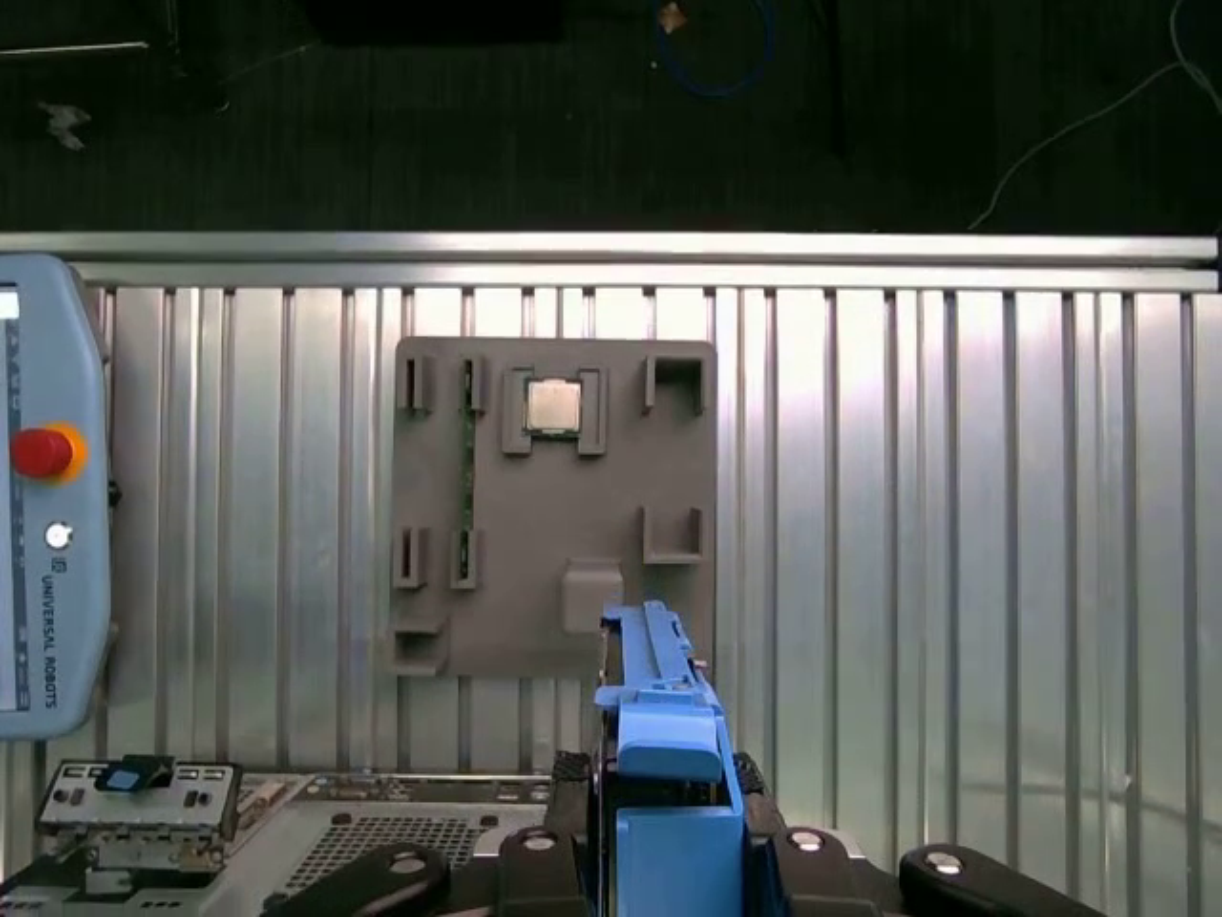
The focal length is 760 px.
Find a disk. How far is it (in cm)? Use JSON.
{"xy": [659, 707], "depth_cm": 13.3}
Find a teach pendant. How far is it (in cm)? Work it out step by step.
Location: (48, 553)
Opposite edges: (55, 258), (55, 736)
Size in the image = 736 - 258 = 478 px
Actual size ≈ 28.8 cm
Depth = focal length · actual size / size in the image = 760 · 28.8 / 478 = 45.8 cm
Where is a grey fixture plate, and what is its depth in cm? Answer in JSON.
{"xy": [552, 505], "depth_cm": 48.2}
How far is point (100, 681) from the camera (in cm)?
48.6
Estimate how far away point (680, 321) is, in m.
0.494
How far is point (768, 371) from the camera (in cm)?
49.5
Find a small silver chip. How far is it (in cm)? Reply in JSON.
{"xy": [552, 402], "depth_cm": 47.1}
